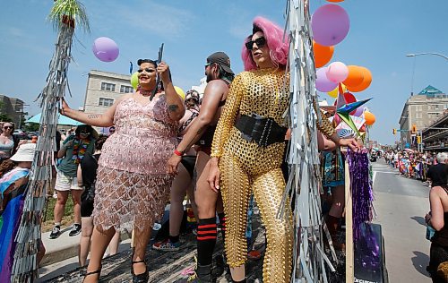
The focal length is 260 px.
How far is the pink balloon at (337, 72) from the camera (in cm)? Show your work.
Edges: (325, 72), (348, 72)
Physical size ≈ 30.9 cm
Apparent size = 348 - 325 = 23 px
Depth = focal length * physical size / apparent size = 260 * 30.9 / 23 = 349.3 cm
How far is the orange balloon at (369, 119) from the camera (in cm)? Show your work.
Edges: (368, 111), (368, 125)
Physical size ≈ 29.9 cm
Apparent size = 125 - 111 = 14 px
Depth = focal length * physical size / apparent size = 260 * 29.9 / 14 = 555.3 cm
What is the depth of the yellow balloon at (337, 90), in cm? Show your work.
Edges: (328, 95), (345, 86)
Physical size ≈ 35.3 cm
Apparent size = sqrt((345 - 328)^2 + (95 - 86)^2) = 19 px
Depth = focal length * physical size / apparent size = 260 * 35.3 / 19 = 483.1 cm
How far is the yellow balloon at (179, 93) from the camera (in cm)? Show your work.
Edges: (174, 85), (184, 100)
Physical size ≈ 32.2 cm
Apparent size = sqrt((184 - 174)^2 + (100 - 85)^2) = 18 px
Depth = focal length * physical size / apparent size = 260 * 32.2 / 18 = 465.1 cm
